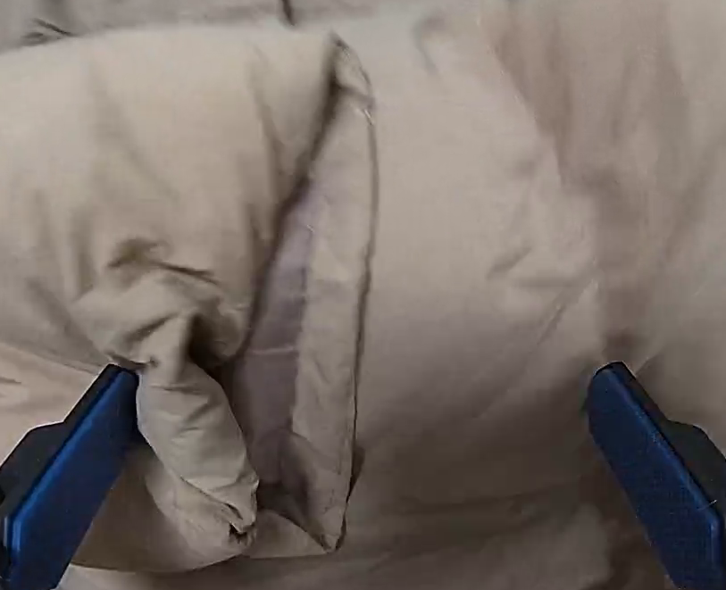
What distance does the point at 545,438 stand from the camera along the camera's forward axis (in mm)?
118

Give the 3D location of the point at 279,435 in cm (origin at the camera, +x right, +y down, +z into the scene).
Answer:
(-1.7, 2.9, 11.0)

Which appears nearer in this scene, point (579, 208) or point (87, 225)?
point (87, 225)

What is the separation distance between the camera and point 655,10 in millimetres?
97

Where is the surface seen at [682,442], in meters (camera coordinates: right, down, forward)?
(0.054, 0.027, 0.081)

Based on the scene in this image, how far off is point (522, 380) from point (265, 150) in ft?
0.236

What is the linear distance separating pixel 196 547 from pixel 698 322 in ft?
0.371

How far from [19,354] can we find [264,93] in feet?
0.265

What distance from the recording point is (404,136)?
118mm

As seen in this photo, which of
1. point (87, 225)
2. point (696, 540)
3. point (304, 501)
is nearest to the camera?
point (696, 540)

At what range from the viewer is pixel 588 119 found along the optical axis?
110 millimetres

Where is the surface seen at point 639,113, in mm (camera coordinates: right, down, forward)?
(60, -37, 104)

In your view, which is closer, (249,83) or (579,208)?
(249,83)

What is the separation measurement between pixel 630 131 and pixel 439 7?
0.211ft

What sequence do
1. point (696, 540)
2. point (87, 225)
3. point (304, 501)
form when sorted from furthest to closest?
1. point (304, 501)
2. point (87, 225)
3. point (696, 540)

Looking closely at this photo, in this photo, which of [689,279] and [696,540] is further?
[689,279]

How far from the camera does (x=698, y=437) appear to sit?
0.081 meters

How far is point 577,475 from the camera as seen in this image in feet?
0.390

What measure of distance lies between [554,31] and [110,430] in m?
0.126

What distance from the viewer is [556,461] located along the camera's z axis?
119mm

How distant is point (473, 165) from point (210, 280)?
0.200ft

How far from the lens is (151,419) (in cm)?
9.3

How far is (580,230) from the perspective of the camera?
115mm
